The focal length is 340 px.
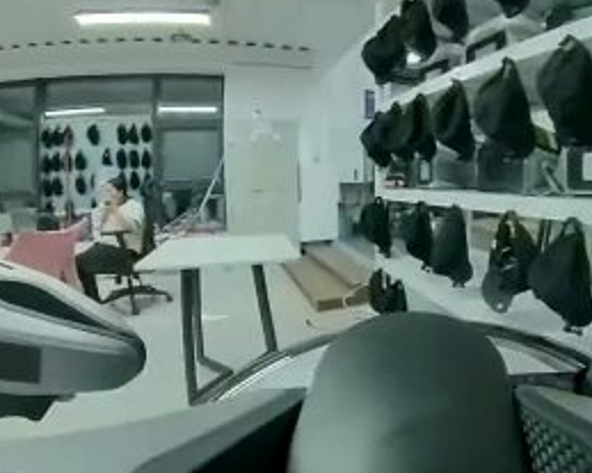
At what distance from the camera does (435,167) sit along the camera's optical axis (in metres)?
1.342

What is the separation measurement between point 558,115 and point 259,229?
13.263ft

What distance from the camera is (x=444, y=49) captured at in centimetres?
123.6

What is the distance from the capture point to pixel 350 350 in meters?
0.108

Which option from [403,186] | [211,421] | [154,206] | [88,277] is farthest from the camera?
[154,206]

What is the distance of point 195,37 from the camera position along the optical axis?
4087 millimetres

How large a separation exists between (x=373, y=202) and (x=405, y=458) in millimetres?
1590

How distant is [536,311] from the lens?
0.879 metres

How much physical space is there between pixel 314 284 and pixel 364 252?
0.921m

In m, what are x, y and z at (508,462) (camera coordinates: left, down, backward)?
(-0.051, 0.062, -0.070)

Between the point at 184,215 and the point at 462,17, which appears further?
the point at 184,215

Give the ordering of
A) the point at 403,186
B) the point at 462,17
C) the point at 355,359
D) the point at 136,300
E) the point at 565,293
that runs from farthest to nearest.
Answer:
the point at 136,300 → the point at 403,186 → the point at 462,17 → the point at 565,293 → the point at 355,359

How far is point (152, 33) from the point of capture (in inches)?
153.64

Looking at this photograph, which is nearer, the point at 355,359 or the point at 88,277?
the point at 355,359

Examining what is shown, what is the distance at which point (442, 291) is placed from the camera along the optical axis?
1.166m

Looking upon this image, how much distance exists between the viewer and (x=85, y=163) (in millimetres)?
4525

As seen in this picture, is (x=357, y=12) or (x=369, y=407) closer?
(x=369, y=407)

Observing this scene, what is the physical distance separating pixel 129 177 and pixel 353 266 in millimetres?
3219

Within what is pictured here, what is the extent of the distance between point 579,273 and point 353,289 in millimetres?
2490

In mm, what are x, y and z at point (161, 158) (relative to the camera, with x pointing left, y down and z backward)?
(1810, -998, -4640)

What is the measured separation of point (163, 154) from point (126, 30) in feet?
5.214

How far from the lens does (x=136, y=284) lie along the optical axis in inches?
141.69

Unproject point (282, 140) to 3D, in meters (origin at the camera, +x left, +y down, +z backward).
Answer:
(0.198, -1.192, -4.329)
